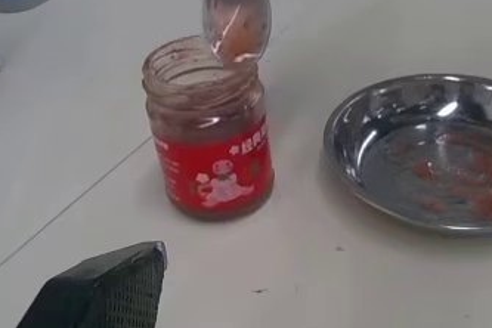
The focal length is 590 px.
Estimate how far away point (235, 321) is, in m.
0.257
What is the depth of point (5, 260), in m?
0.289
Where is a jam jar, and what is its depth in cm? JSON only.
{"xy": [204, 104], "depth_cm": 26.1}
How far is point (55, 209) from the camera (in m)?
0.316
